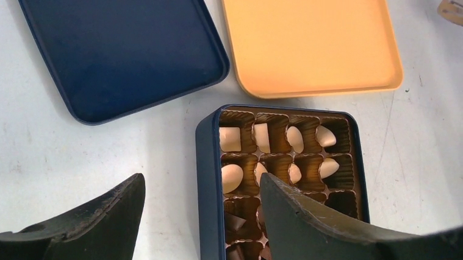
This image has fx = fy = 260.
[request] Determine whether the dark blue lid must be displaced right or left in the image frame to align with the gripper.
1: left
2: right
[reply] 2
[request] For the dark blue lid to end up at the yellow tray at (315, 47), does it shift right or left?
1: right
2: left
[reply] 1
